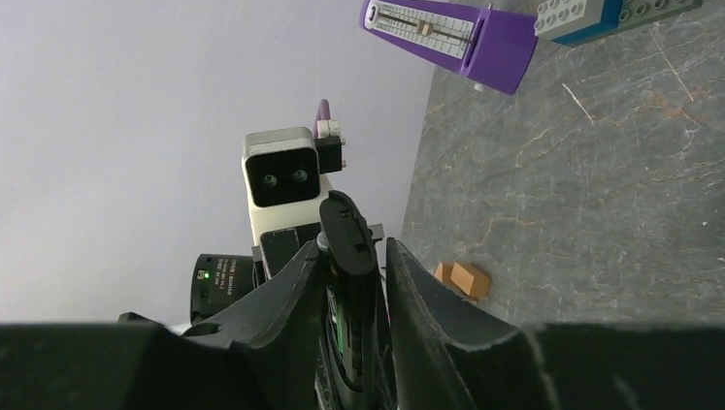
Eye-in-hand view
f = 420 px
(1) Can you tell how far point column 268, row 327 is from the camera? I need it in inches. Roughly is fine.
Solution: 3in.
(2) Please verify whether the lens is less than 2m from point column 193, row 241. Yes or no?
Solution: Yes.
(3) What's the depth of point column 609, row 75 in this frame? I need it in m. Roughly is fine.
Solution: 0.38m.
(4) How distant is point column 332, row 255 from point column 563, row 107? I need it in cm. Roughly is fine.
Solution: 40cm.
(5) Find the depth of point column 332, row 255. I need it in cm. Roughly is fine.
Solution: 12cm.
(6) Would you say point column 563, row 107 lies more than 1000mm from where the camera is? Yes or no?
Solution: No.
